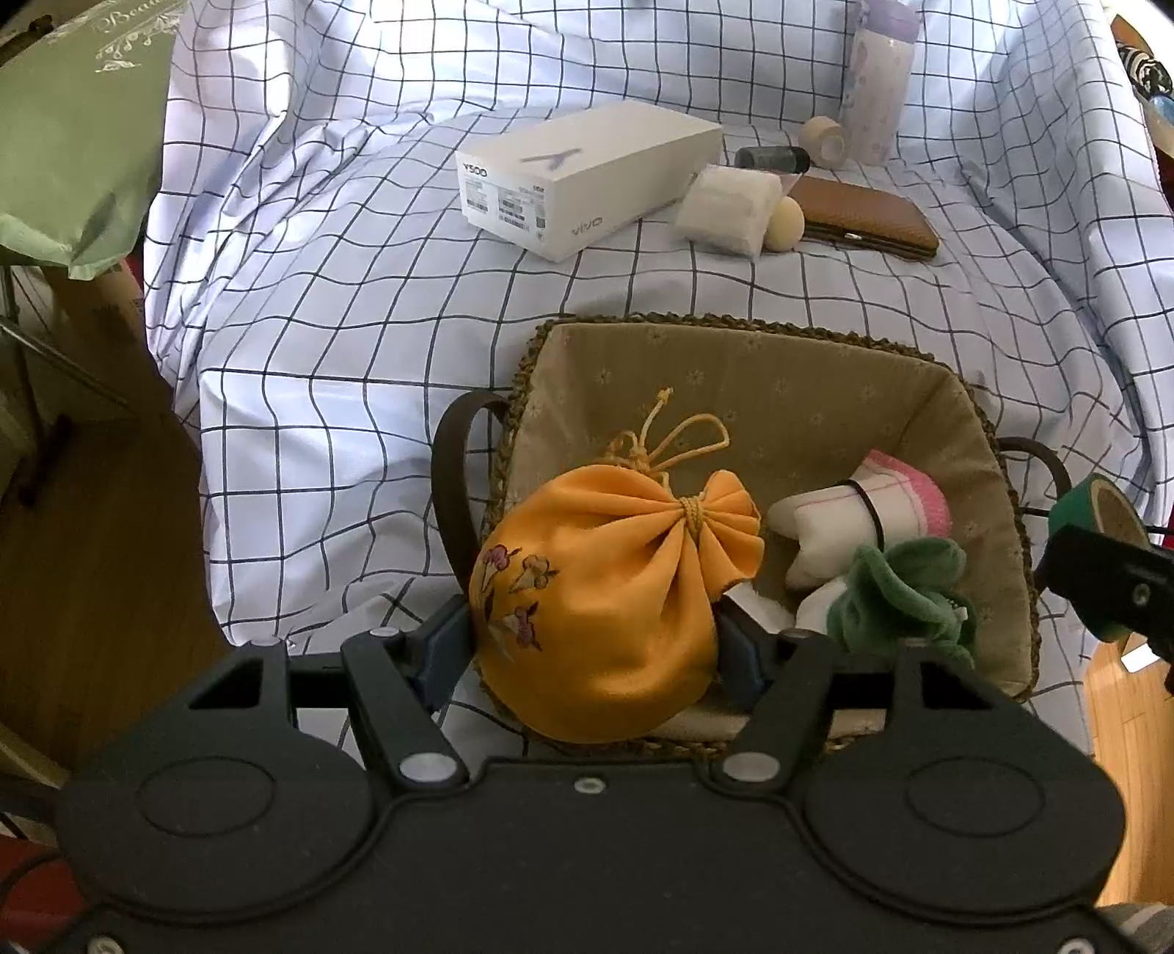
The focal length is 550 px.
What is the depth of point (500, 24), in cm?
40.2
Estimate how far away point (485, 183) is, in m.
0.296
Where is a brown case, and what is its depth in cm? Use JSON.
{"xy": [866, 221], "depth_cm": 31.9}
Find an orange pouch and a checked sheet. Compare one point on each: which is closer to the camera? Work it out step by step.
Orange pouch: pixel (602, 602), depth ~ 12.0 cm
Checked sheet: pixel (353, 309), depth ~ 29.4 cm
Depths: 12.0 < 29.4
Answer: orange pouch
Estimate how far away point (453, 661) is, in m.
0.117
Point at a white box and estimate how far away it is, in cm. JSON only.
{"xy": [588, 188], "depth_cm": 28.4}
